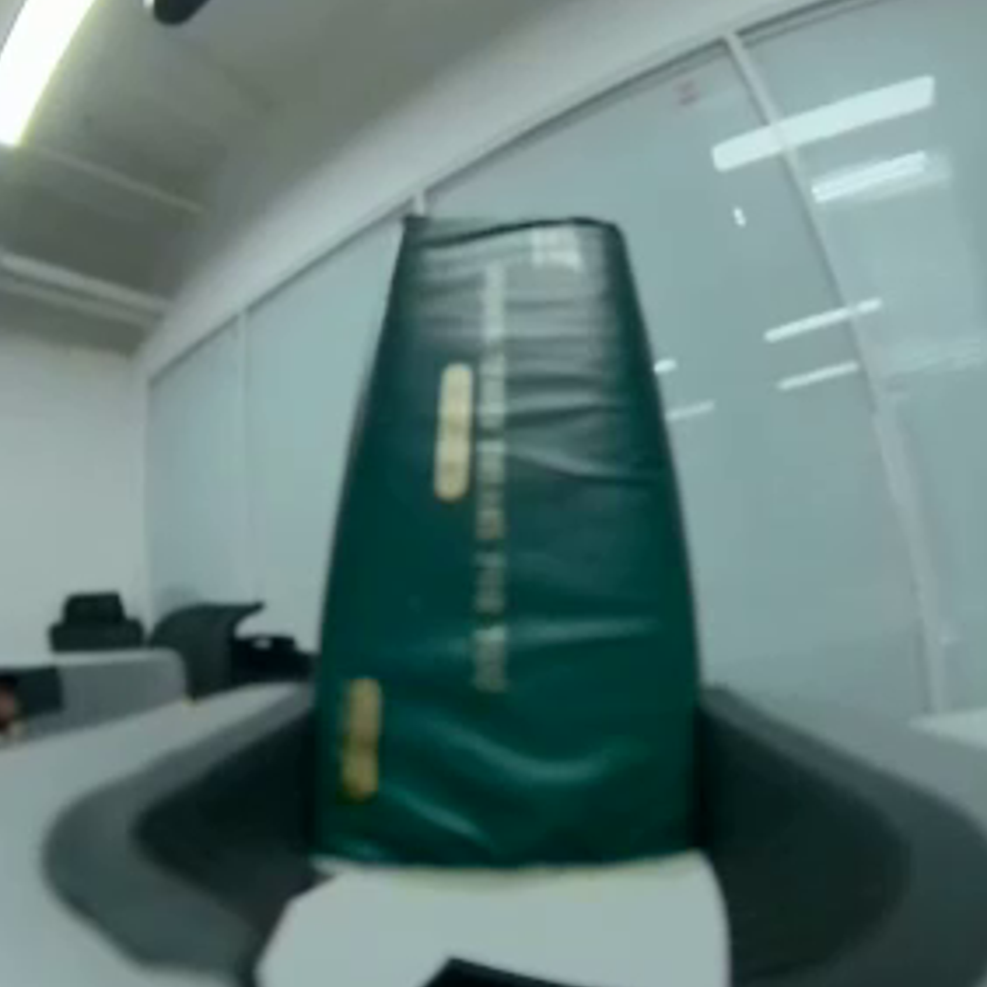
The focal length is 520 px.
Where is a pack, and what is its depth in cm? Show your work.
Pixel: (516, 558)
Edges: (334, 544), (684, 544)
Size in the image = 684 - 334 = 350 px
Physical size ≈ 6.5 cm
Distance = focal length * physical size / size in the image = 520 * 6.5 / 350 = 9.7 cm
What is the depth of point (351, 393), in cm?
178.6
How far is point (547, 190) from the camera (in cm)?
144.5
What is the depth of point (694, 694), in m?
0.08
